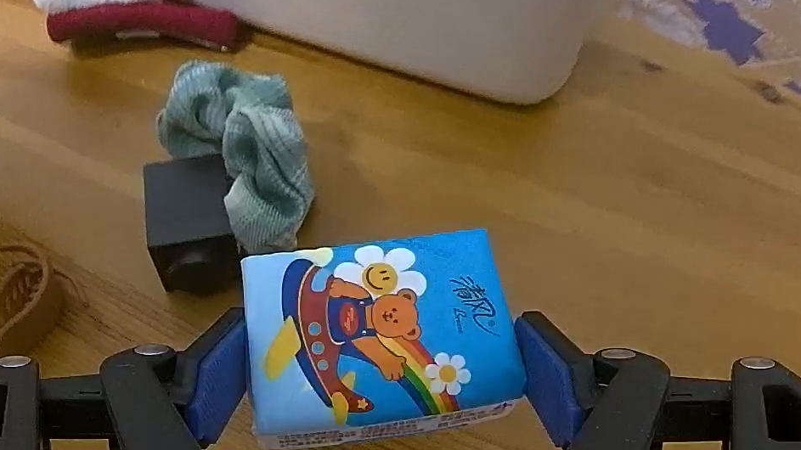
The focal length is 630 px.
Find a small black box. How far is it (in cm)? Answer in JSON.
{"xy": [190, 242], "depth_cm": 21.1}
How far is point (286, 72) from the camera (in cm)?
31.1
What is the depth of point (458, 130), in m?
0.297
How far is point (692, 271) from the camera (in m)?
0.257
